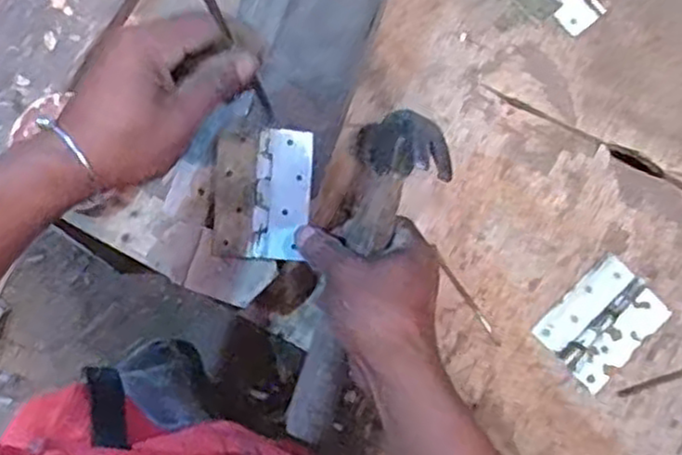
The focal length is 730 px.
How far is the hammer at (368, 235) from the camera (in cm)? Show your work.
Edge pixels: (405, 108), (316, 445)
Actual span across the view ≈ 23.5 cm
Span in the image = √((405 - 316)² + (445 - 108)²) = 349 px
Depth = focal length · actual span / span in the image = 730 · 23.5 / 349 = 49.2 cm
